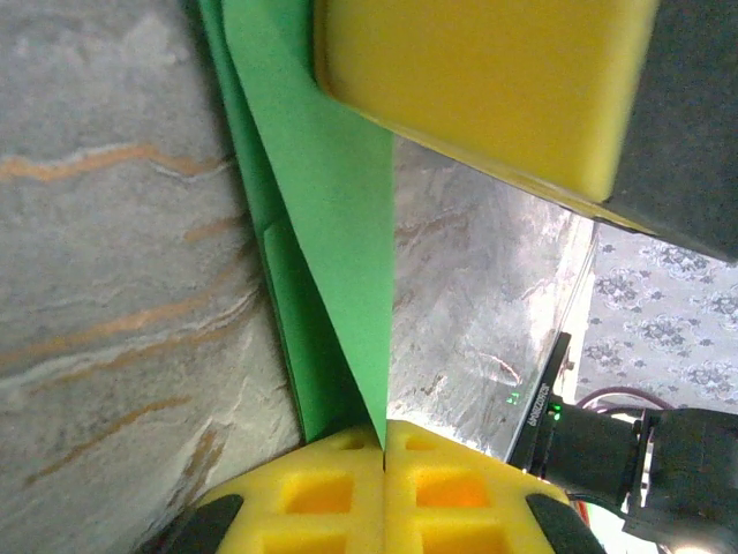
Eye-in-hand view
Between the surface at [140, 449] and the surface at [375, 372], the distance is 4.2 cm.
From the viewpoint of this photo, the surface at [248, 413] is 6.9 cm away.
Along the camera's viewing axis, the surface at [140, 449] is 5.4 cm out.
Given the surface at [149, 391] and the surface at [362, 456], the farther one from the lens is the surface at [362, 456].
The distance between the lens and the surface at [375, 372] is 8.5 cm.
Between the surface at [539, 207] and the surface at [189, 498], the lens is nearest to the surface at [189, 498].
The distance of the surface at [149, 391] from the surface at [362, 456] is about 3.6 cm.
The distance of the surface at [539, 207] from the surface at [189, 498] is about 20.2 cm.
